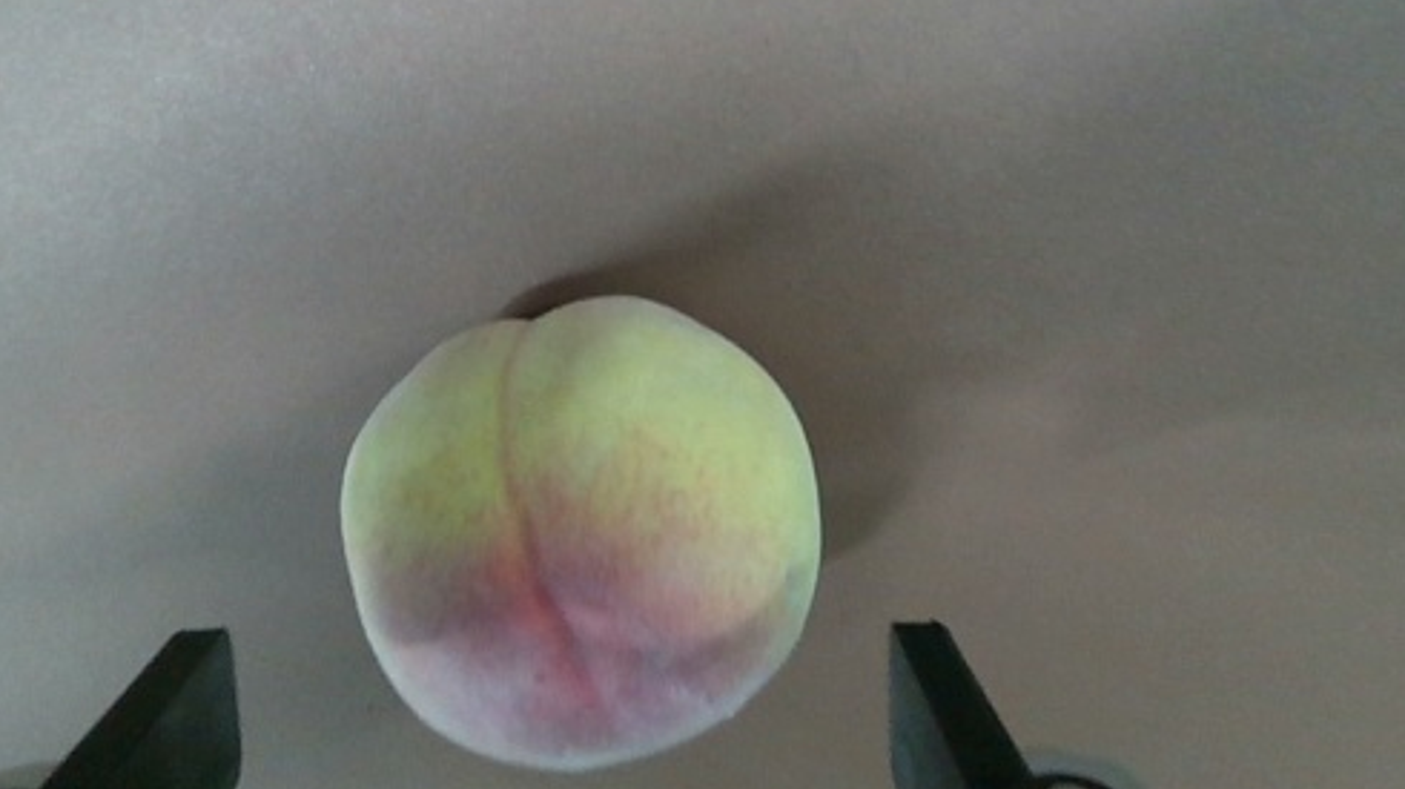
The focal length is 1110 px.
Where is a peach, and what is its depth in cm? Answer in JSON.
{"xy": [583, 523], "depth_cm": 15.9}
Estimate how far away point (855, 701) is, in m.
0.23
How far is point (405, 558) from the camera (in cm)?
16.7
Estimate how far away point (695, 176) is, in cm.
19.7
